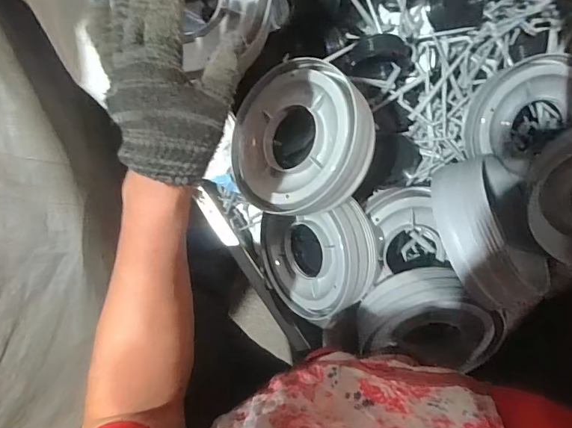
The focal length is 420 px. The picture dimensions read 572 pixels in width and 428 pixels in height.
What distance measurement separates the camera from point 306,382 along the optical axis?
1.082 feet

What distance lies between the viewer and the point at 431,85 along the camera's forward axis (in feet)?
1.720

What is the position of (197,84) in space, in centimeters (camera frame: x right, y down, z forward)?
(-6.1, -9.0, 28.9)

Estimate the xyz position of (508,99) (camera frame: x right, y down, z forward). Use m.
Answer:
(0.260, -0.134, 0.496)

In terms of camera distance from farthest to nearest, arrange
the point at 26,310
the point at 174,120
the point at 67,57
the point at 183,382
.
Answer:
the point at 26,310 → the point at 67,57 → the point at 183,382 → the point at 174,120

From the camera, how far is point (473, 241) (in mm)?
394

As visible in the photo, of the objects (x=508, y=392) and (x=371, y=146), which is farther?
(x=371, y=146)

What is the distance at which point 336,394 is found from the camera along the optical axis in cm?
31.8

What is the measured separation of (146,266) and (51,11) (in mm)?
300

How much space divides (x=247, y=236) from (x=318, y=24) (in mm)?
292

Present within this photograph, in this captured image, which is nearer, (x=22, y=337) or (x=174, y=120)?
(x=174, y=120)

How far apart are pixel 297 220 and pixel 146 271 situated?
22.9 centimetres

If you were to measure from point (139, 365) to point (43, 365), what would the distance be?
1.174 ft

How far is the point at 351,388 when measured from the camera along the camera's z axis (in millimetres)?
323

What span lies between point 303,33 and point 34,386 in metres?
0.597

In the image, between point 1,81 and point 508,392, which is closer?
point 508,392

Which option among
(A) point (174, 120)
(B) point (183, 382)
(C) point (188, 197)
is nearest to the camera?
(A) point (174, 120)

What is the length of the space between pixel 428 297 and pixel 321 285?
118mm

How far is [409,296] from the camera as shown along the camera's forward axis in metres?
0.456

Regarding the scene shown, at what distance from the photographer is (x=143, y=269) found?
0.309 meters

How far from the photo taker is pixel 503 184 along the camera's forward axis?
0.500 meters

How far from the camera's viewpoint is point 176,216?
306mm

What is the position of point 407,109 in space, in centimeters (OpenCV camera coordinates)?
(15.2, -13.2, 53.0)
